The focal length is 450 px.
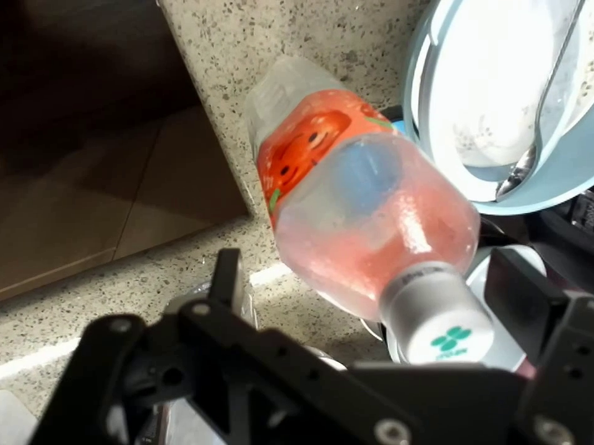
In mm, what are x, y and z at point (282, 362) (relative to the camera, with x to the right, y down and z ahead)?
(-3, 27, 89)

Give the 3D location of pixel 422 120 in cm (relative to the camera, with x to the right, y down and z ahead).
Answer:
(8.6, -7.1, 31.6)

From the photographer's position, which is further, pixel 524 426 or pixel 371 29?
pixel 371 29

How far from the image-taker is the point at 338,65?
402mm

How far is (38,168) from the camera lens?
1.110 metres

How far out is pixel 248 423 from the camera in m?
0.099

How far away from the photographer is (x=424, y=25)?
0.304 m

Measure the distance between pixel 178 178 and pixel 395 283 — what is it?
59.5 centimetres

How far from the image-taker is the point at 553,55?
0.382 metres

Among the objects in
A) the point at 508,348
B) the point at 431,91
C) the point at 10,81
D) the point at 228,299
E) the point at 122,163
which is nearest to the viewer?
the point at 228,299

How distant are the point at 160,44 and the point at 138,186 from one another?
55.3 centimetres

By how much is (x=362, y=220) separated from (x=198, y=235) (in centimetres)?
32.8

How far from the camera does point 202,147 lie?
81.0cm

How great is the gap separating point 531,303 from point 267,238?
1.143 feet

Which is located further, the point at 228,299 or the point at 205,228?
the point at 205,228

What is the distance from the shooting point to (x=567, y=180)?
0.394 metres

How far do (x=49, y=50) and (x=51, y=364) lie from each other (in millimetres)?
912

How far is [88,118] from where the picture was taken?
1.190 meters

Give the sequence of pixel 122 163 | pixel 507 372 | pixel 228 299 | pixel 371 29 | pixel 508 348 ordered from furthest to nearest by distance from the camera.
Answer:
pixel 122 163, pixel 508 348, pixel 371 29, pixel 228 299, pixel 507 372

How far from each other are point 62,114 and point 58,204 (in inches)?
19.34

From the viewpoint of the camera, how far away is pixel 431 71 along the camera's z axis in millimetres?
300

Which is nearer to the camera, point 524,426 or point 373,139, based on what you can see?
point 524,426

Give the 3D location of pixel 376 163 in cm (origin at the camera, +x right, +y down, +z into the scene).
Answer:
(3.1, -2.3, 17.9)
